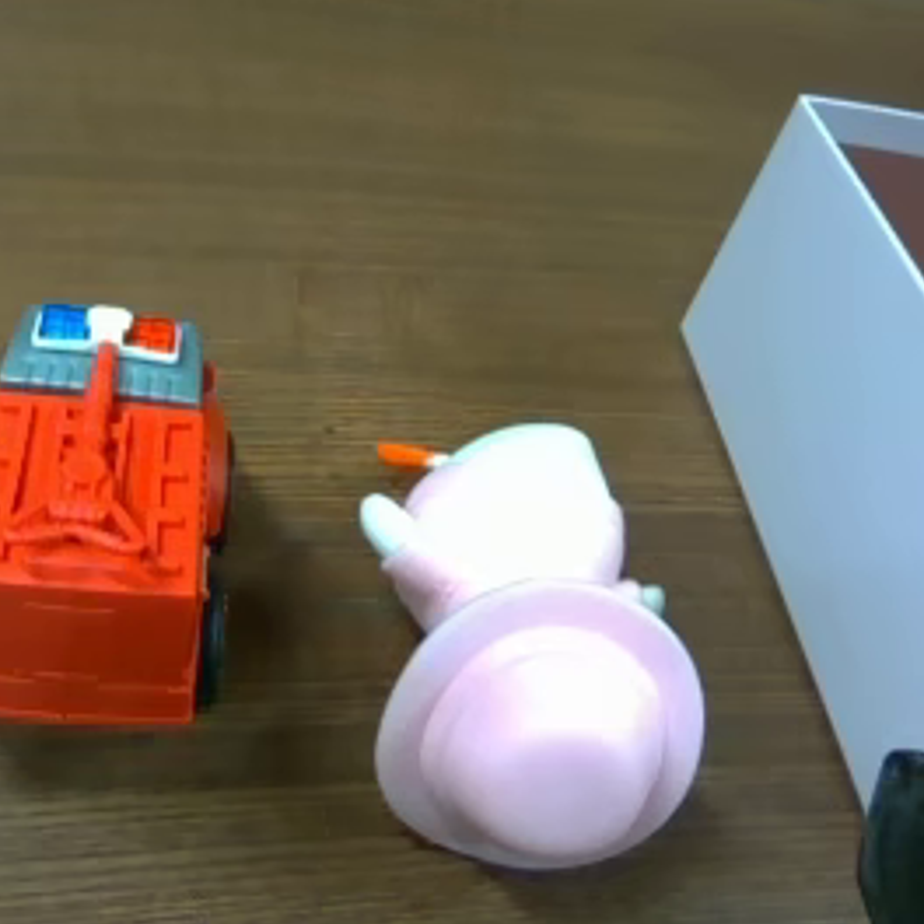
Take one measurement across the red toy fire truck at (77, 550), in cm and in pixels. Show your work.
Actual size ≈ 8.4 cm
Edge pixels: (67, 724), (93, 305)
Size in the image = sqrt((93 - 67)^2 + (724 - 305)^2) = 420 px
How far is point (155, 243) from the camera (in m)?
0.377
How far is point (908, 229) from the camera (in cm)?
35.6
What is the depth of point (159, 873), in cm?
22.9
